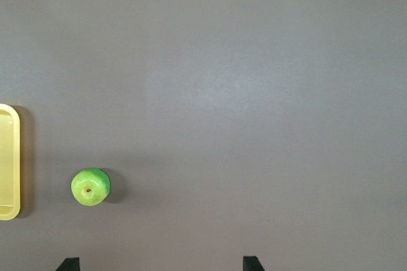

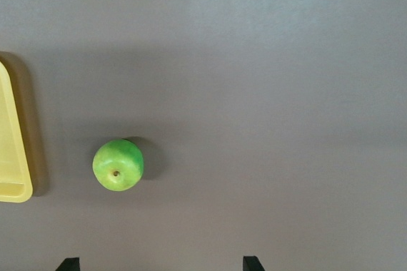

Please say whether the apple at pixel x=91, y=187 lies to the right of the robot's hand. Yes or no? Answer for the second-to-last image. no
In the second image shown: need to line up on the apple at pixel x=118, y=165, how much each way 8.1 centimetres left, 2.4 centimetres up
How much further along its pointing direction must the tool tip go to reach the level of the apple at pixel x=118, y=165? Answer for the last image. 26.1 centimetres
